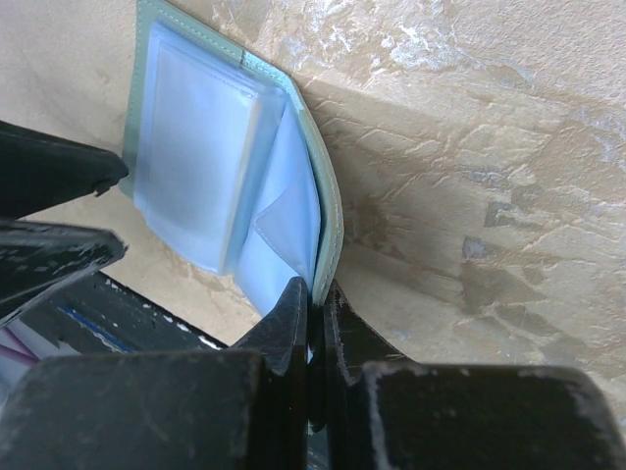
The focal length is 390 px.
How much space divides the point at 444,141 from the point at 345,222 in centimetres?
5.1

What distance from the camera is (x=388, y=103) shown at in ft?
0.434

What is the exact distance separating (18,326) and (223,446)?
499mm

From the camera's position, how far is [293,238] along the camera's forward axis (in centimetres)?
14.1

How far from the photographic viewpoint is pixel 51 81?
0.731 ft

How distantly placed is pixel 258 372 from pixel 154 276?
0.237m

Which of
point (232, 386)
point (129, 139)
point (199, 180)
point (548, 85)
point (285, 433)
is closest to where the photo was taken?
point (232, 386)

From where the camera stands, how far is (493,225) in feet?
0.429

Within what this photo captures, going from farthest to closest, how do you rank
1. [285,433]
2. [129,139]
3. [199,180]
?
[129,139]
[199,180]
[285,433]

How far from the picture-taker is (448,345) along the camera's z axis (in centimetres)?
15.9

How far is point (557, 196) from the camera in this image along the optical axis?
0.117 m

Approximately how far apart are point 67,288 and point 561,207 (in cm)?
35.3

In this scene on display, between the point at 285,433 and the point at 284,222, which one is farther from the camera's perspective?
the point at 284,222

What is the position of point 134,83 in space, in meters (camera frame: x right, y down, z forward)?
(-0.086, -0.073, 0.187)

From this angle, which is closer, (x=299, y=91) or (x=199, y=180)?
(x=299, y=91)

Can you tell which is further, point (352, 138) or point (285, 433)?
point (352, 138)

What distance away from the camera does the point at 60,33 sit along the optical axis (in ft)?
0.665

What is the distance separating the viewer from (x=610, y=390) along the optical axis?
13.3 centimetres

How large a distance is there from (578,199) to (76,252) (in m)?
0.167

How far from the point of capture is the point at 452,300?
15.0 cm

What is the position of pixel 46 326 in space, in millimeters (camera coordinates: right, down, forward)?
(-254, 87, 368)

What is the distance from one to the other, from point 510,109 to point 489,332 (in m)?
0.083

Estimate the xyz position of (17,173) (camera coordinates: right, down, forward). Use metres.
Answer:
(-0.121, -0.025, 0.159)
